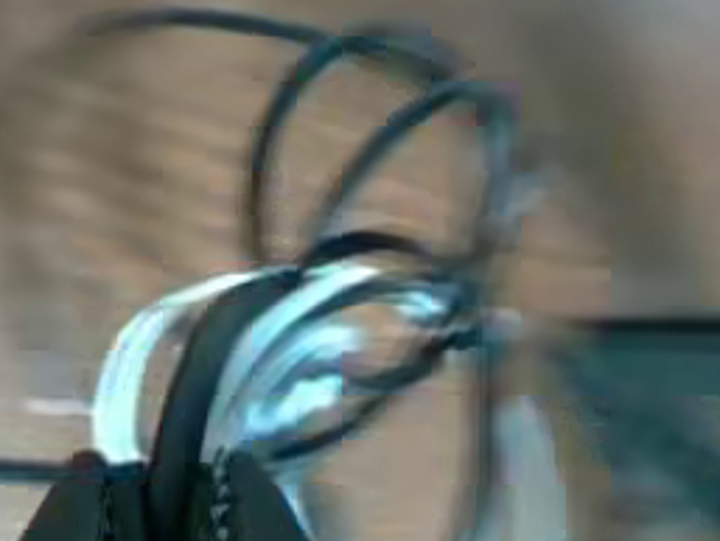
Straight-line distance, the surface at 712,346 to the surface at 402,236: 8.8 inches.
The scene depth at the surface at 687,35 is 21.9 inches.
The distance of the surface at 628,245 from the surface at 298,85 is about 9.0 inches.
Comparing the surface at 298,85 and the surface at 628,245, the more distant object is the surface at 628,245.
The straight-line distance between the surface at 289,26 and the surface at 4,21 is 4.8 inches.
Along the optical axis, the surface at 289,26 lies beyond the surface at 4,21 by 3.2 inches.
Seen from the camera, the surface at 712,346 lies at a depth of 7.7 inches.
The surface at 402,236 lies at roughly 16.2 inches from the camera.
